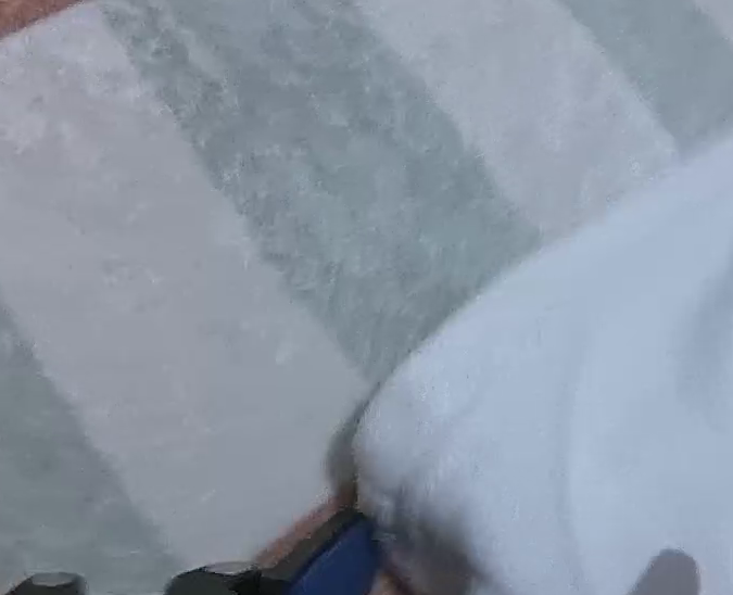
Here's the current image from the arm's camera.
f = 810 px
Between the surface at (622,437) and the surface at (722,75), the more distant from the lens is the surface at (722,75).
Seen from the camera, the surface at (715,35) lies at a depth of 27.9 centimetres.
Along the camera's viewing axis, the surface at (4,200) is 16.8 centimetres out.
